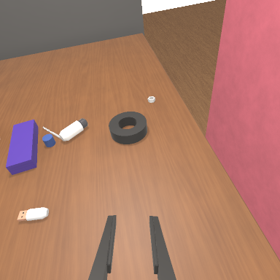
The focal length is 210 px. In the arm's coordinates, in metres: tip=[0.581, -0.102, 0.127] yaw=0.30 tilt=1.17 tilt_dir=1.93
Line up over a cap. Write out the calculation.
Cap: at (49, 140)
Spot straight below the gripper: (145, 264)
Gap right in the picture ~ -0.155 m
Gap up in the picture ~ 0.186 m
Picture right, in the arm's axes = (cos(yaw), sin(yaw)) = (cos(0.30), sin(0.30)) = (0.955, 0.296)
Picture up, in the arm's axes = (-sin(yaw), cos(yaw)) = (-0.296, 0.955)
Move = gap right * picture right + gap up * picture up = -0.155 * (0.955, 0.296) + 0.186 * (-0.296, 0.955) = (-0.203, 0.132) m
Goal = tip + move = (0.581, -0.102) + (-0.203, 0.132) = (0.378, 0.030) m
Distance to move = sqrt((-0.203)**2 + 0.132**2) = 0.242 m
Lined up before the move (within 0.02 m)? 0.242 >= 0.02, so no
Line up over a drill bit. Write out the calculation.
Drill bit: at (52, 132)
Spot straight below the gripper: (145, 264)
Gap right in the picture ~ -0.165 m
Gap up in the picture ~ 0.221 m
Picture right, in the arm's axes = (cos(yaw), sin(yaw)) = (cos(0.30), sin(0.30)) = (0.955, 0.296)
Picture up, in the arm's axes = (-sin(yaw), cos(yaw)) = (-0.296, 0.955)
Move = gap right * picture right + gap up * picture up = -0.165 * (0.955, 0.296) + 0.221 * (-0.296, 0.955) = (-0.223, 0.162) m
Goal = tip + move = (0.581, -0.102) + (-0.223, 0.162) = (0.358, 0.060) m
Distance to move = sqrt((-0.223)**2 + 0.162**2) = 0.276 m
Lined up before the move (within 0.02 m)? 0.276 >= 0.02, so no
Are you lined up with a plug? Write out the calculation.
Plug: at (33, 214)
Spot straight below the gripper: (145, 264)
Gap right in the picture ~ -0.139 m
Gap up in the picture ~ 0.055 m
Picture right, in the arm's axes = (cos(yaw), sin(yaw)) = (cos(0.30), sin(0.30)) = (0.955, 0.296)
Picture up, in the arm's axes = (-sin(yaw), cos(yaw)) = (-0.296, 0.955)
Move = gap right * picture right + gap up * picture up = -0.139 * (0.955, 0.296) + 0.055 * (-0.296, 0.955) = (-0.149, 0.011) m
Goal = tip + move = (0.581, -0.102) + (-0.149, 0.011) = (0.432, -0.091) m
Distance to move = sqrt((-0.149)**2 + 0.011**2) = 0.149 m
Lined up (within 0.02 m)? 0.149 >= 0.02, so no
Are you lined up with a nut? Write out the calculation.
Nut: at (151, 99)
Spot straight below the gripper: (145, 264)
Gap right in the picture ~ 0.023 m
Gap up in the picture ~ 0.290 m
Picture right, in the arm's axes = (cos(yaw), sin(yaw)) = (cos(0.30), sin(0.30)) = (0.955, 0.296)
Picture up, in the arm's axes = (-sin(yaw), cos(yaw)) = (-0.296, 0.955)
Move = gap right * picture right + gap up * picture up = 0.023 * (0.955, 0.296) + 0.290 * (-0.296, 0.955) = (-0.064, 0.284) m
Goal = tip + move = (0.581, -0.102) + (-0.064, 0.284) = (0.517, 0.182) m
Distance to move = sqrt((-0.064)**2 + 0.284**2) = 0.291 m
Lined up (within 0.02 m)? 0.291 >= 0.02, so no
